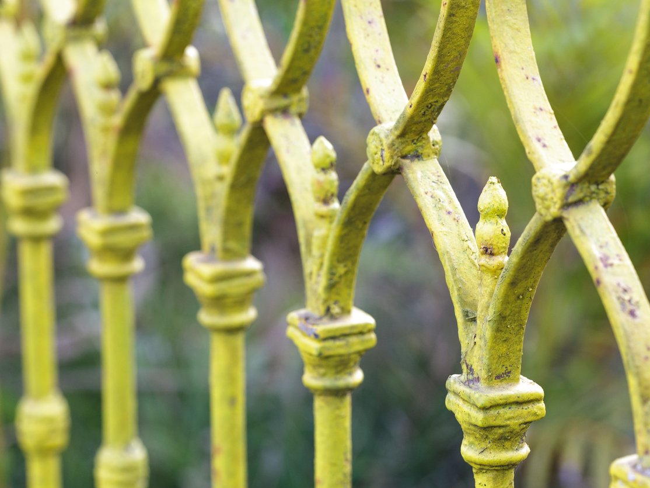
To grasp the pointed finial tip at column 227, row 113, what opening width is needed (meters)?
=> 0.019 m
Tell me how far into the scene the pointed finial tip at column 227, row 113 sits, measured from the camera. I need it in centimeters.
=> 100.2 cm
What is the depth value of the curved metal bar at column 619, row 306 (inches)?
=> 26.2 in
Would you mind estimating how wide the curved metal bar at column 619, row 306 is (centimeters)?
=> 2.0 cm
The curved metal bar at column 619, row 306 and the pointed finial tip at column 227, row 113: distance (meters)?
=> 0.419 m
